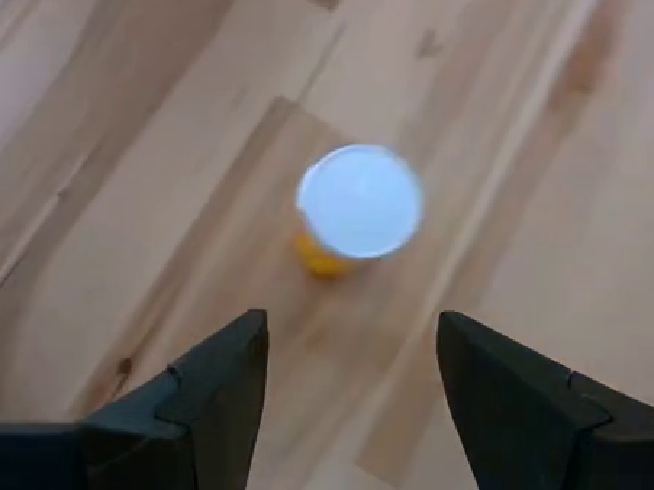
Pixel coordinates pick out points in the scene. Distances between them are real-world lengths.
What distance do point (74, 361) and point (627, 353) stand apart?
0.661 ft

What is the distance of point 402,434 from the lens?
6.47 inches

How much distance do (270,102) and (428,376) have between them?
0.12 m

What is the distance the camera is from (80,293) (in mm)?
155

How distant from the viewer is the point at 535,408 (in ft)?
0.23

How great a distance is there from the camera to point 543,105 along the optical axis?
0.629ft

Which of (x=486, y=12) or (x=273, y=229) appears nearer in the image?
(x=273, y=229)

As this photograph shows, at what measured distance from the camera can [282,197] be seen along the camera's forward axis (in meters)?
0.17

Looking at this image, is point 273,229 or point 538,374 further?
point 273,229

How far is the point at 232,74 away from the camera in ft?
0.57

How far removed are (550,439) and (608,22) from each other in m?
0.20

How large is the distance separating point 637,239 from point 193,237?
0.568ft

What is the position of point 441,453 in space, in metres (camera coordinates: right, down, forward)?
(0.040, 0.074, 0.165)

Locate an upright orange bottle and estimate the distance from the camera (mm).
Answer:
(353, 210), 112 mm

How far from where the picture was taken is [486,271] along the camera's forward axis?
0.583ft

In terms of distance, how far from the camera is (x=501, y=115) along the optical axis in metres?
0.19

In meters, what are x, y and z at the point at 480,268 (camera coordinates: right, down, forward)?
(0.058, 0.009, 0.178)

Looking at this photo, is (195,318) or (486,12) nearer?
(195,318)
